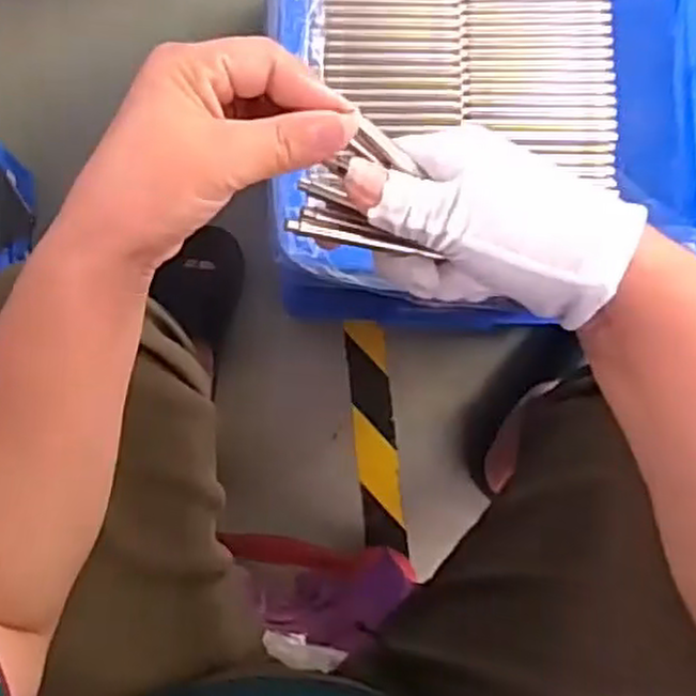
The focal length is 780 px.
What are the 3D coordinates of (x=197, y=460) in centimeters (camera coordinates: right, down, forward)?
(-9.2, 6.4, 46.0)

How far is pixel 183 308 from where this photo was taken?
789 mm

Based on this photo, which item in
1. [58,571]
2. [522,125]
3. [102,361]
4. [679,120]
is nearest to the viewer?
[102,361]

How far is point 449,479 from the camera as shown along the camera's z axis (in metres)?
0.861

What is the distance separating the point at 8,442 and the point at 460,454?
1.968 feet

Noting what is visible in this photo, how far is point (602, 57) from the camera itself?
50.4 cm

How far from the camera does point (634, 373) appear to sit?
345mm

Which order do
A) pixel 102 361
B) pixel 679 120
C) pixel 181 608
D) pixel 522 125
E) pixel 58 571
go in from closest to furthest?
pixel 102 361 → pixel 58 571 → pixel 181 608 → pixel 522 125 → pixel 679 120

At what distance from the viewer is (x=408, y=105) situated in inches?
19.36

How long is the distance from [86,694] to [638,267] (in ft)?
1.060

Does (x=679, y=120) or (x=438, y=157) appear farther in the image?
(x=679, y=120)

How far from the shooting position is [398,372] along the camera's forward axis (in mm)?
865

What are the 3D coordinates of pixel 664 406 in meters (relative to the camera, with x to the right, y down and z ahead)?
(0.121, 0.020, 0.344)

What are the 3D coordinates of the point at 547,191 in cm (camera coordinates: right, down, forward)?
(7.6, -6.4, 32.4)

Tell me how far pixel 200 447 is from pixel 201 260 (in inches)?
14.61

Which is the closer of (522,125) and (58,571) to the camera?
(58,571)

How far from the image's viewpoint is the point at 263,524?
0.853 meters

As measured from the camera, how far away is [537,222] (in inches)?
12.42

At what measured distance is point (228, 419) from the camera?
2.794 feet

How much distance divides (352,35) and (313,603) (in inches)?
16.25

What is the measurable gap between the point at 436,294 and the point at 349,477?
525mm

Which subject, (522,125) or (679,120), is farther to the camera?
(679,120)

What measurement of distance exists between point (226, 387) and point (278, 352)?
0.225ft
